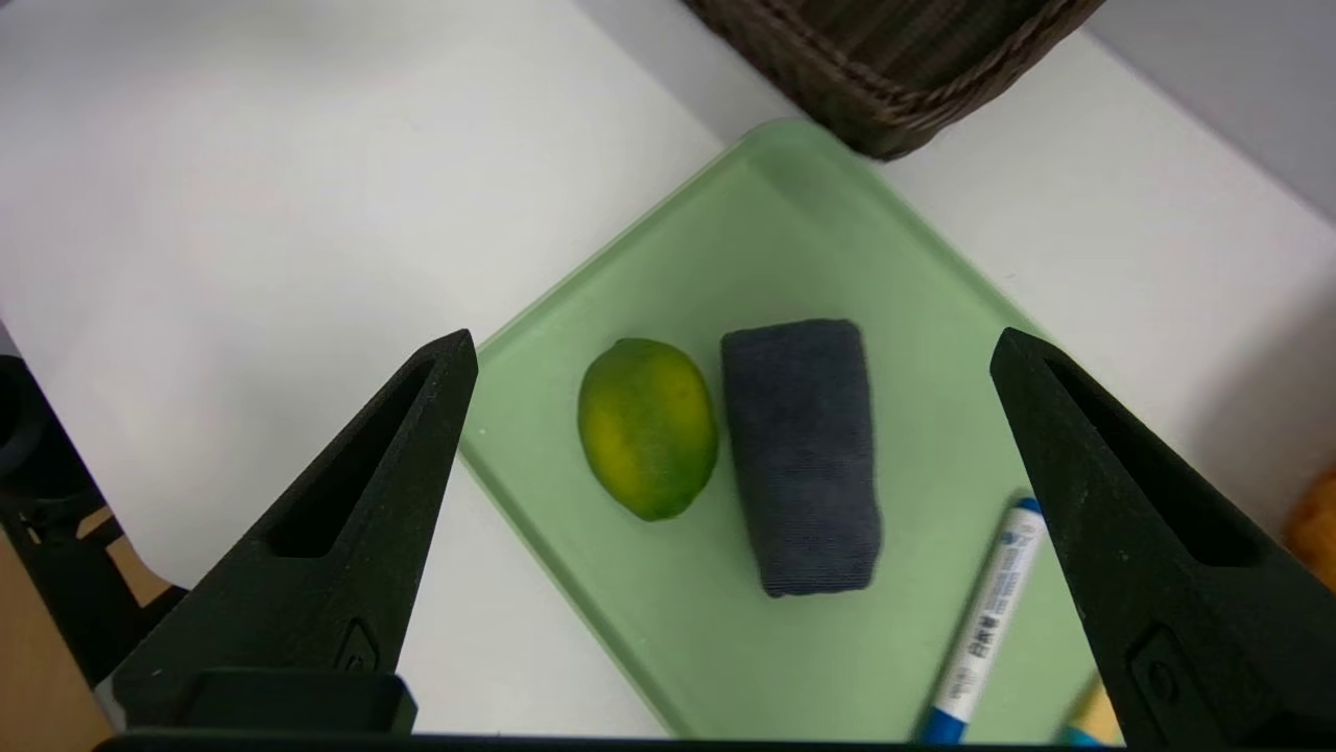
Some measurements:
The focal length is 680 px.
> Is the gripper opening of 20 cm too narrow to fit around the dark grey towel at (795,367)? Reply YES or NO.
NO.
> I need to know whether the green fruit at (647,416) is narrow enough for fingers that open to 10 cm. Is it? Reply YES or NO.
YES.
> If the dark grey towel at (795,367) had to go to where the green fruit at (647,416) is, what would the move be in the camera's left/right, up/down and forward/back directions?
Left by 6.7 cm / down by 2.1 cm / back by 1.9 cm.
